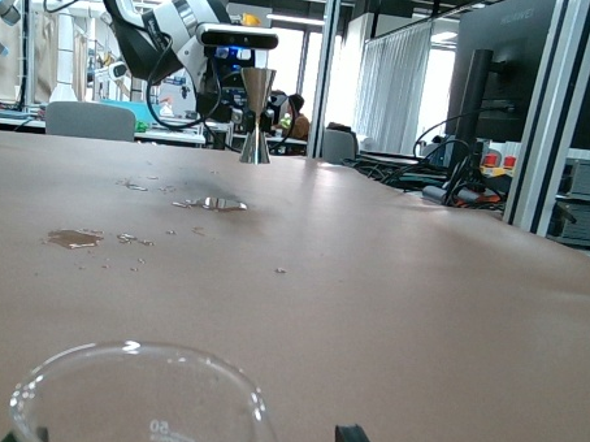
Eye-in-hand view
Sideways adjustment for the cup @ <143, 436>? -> Looks like 0.6in left.
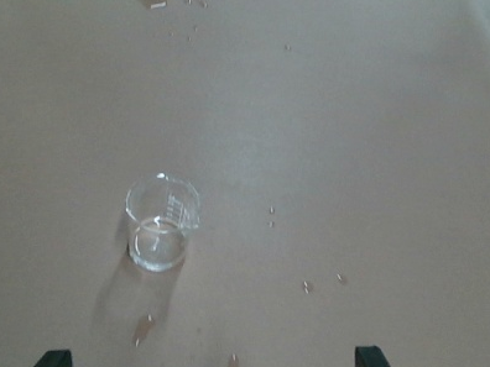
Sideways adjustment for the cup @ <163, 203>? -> Looks like 2.2in left.
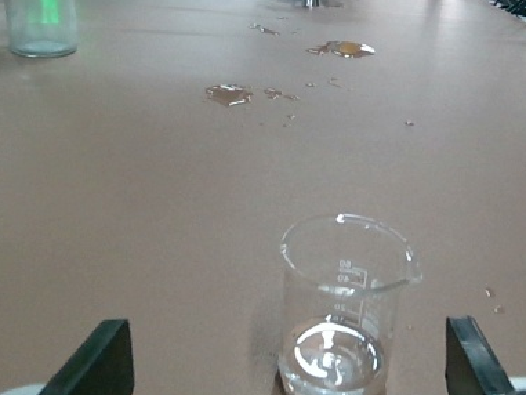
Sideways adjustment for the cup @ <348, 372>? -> Looks like 0.8in right.
